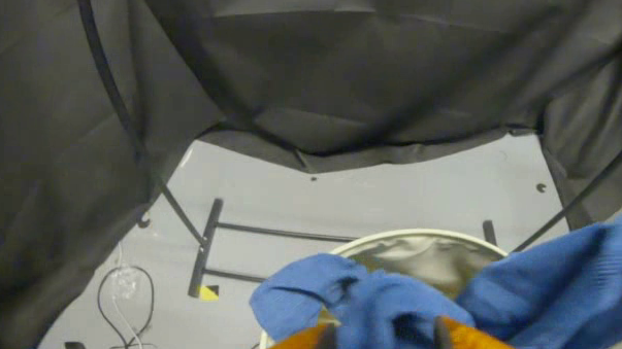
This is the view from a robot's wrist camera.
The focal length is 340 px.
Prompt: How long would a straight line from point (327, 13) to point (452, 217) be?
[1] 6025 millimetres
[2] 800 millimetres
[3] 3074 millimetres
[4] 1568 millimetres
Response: [2] 800 millimetres

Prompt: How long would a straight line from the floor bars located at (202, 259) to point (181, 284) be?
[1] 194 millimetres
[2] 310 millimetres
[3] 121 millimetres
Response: [3] 121 millimetres

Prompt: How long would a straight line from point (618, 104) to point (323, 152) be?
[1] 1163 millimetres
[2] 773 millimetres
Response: [1] 1163 millimetres

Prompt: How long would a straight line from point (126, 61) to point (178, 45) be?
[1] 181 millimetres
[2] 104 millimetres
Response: [1] 181 millimetres

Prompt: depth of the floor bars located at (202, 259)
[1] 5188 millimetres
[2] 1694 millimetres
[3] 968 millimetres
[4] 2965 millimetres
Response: [3] 968 millimetres

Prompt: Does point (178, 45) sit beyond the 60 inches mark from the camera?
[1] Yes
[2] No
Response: [2] No

